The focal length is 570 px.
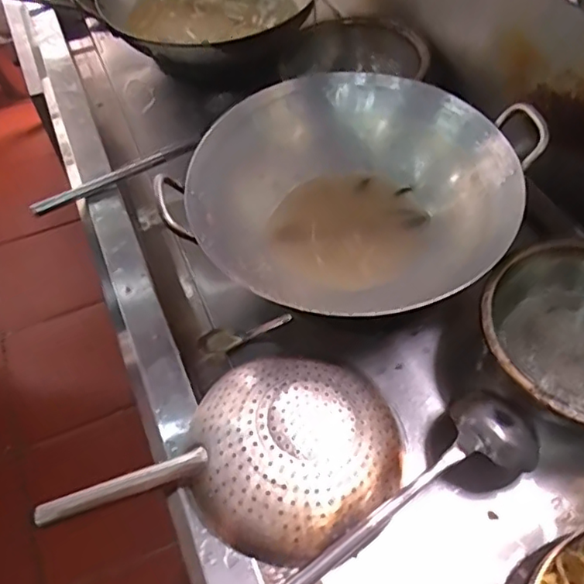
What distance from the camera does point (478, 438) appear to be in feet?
2.43

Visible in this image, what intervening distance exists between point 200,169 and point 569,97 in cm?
57.5

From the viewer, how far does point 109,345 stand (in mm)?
1729

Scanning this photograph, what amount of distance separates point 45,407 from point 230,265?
1139 mm

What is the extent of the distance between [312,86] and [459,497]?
2.307ft

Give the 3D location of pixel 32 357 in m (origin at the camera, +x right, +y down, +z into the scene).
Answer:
(-0.795, 0.201, 1.762)

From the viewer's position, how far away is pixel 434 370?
2.843 ft

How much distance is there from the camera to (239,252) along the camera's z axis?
88.5cm

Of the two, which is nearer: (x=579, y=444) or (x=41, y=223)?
(x=579, y=444)

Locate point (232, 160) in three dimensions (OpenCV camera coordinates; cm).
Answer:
(-10.0, -22.2, 97.3)

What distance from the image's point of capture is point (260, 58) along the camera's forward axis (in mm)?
1194

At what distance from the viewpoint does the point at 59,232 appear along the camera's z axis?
6.420 feet

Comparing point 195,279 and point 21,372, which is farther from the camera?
point 21,372

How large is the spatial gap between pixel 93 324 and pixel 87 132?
74.2 centimetres

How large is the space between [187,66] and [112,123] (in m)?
0.27

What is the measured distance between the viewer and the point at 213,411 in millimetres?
753

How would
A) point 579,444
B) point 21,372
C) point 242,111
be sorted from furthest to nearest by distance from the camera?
point 21,372
point 242,111
point 579,444

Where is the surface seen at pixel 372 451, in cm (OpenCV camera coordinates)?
(10.0, 19.7, 71.2)

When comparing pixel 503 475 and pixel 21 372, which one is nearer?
pixel 503 475

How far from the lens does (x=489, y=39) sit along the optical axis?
106.3 centimetres

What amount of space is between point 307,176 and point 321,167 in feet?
0.10

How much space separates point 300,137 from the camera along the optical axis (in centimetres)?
102.1

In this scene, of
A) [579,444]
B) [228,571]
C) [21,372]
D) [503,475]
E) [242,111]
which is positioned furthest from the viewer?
[21,372]
